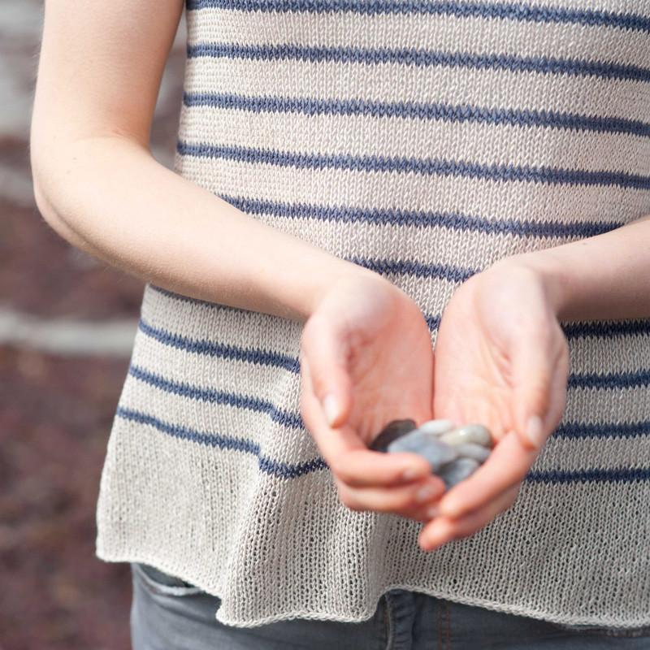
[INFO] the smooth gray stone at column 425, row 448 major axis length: 3.8 centimeters.
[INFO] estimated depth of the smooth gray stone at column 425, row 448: 86.8 centimeters.
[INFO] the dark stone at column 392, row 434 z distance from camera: 88.9 centimeters.
